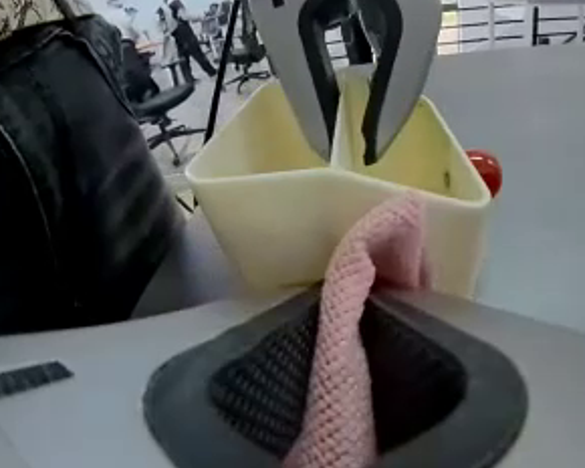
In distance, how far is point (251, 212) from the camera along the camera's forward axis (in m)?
0.120

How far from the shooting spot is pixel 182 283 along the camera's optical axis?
215 millimetres

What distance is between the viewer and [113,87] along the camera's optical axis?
21.1 cm

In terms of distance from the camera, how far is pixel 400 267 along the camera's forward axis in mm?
107

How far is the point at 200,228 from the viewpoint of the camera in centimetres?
25.6

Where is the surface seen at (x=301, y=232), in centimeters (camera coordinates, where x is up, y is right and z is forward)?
(0.0, 0.3, 11.9)

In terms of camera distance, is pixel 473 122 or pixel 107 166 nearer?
pixel 107 166

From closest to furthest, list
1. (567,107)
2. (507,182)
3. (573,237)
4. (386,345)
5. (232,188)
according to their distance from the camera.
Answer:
(386,345) < (232,188) < (573,237) < (507,182) < (567,107)

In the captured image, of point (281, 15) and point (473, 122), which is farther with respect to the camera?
point (473, 122)

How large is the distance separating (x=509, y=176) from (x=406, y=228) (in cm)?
17.5

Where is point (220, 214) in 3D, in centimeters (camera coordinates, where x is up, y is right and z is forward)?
(0.7, -2.9, 12.5)

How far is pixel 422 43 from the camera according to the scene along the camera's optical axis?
106 millimetres

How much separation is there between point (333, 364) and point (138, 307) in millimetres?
161

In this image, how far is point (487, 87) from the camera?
337 millimetres

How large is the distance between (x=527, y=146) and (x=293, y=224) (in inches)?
9.91

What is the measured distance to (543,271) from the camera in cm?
14.6

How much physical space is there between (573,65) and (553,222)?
0.438 m
